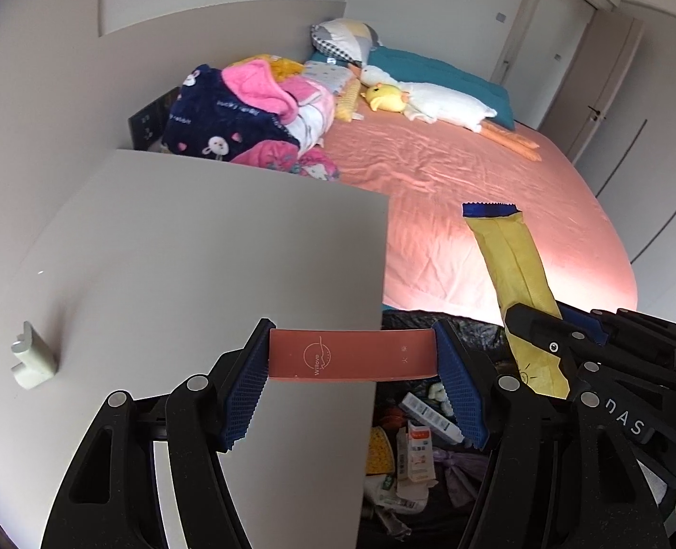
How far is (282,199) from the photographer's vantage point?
0.360 m

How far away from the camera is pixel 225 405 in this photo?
7.0 cm

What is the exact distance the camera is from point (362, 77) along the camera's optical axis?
4.314 feet

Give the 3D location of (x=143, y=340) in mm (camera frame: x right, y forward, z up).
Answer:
(-182, 226, -64)

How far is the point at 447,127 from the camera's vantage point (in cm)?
126.9

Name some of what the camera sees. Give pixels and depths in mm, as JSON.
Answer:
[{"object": "white table", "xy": [178, 250], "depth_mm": 289}, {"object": "pink card", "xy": [352, 353], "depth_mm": 103}]

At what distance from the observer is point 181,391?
70 millimetres

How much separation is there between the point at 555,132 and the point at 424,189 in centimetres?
257.6

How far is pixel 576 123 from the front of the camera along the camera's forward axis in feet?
5.740

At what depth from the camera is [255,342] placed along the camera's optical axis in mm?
98

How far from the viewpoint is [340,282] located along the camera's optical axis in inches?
11.92

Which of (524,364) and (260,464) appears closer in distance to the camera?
(524,364)

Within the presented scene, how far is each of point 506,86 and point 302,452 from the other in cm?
437.7

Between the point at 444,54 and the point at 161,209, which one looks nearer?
the point at 161,209

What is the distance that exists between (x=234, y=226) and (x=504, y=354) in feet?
1.442

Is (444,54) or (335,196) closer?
(335,196)

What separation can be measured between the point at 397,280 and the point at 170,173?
0.756 m

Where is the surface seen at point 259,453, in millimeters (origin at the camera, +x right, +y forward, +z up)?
(-63, 195, -142)
